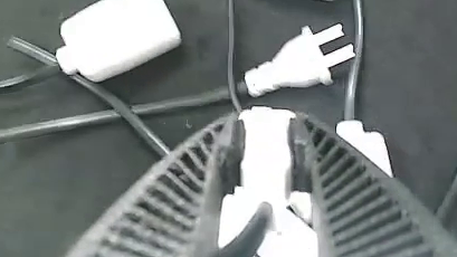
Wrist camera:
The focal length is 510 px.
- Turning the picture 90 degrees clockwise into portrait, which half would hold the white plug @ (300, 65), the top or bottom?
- bottom
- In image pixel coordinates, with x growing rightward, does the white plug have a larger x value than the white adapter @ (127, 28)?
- yes
